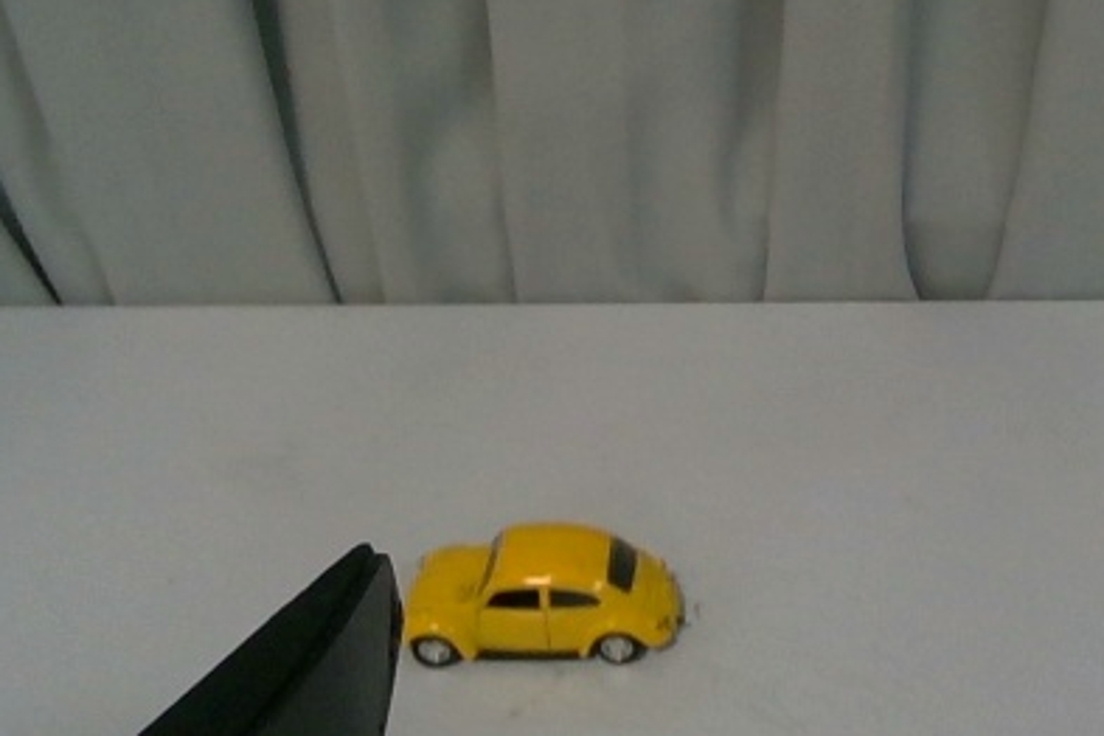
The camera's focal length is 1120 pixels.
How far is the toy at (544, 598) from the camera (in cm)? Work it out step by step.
Physical size ≈ 4.5 cm
Opposite edges: (543, 526), (545, 656)
Size in pixels = √((545 - 543)² + (656 - 526)²) = 130 px
Distance from the camera = focal length × physical size / size in pixels = 1120 × 4.5 / 130 = 38.8 cm
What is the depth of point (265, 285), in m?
0.60
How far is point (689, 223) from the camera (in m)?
0.59
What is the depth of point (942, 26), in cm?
54.2
